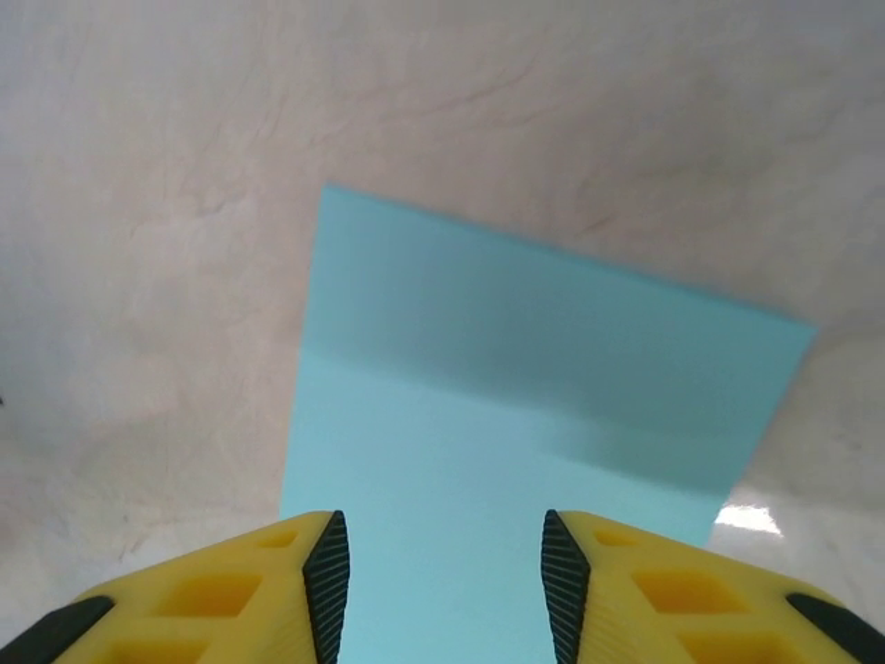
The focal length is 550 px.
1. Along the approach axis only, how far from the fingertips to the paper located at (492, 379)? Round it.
The paper located at (492, 379): 3 cm.
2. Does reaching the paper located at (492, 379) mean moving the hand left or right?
Right, I think.
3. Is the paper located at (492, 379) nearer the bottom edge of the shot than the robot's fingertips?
No.
